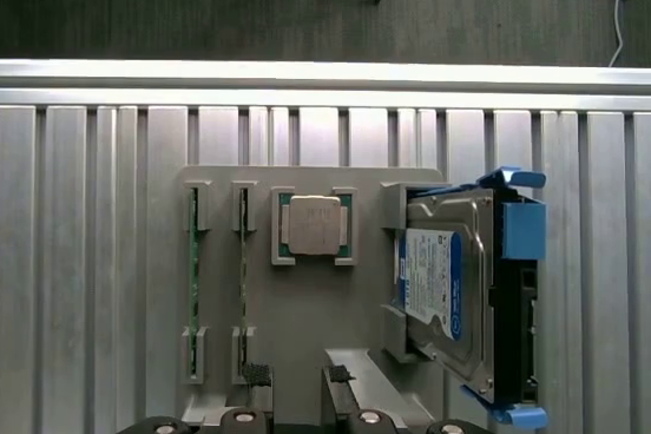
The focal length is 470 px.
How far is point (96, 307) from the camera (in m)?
0.359
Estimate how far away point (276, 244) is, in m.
0.347
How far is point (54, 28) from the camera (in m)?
1.198
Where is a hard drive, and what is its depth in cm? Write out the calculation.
Position in the image: (466, 296)
Endpoints: (468, 190), (468, 387)
Size in pixels = 387 - 190 = 197 px
Physical size ~ 10.1 cm
Distance from the camera = focal length * physical size / size in pixels = 470 * 10.1 / 197 = 24.1 cm
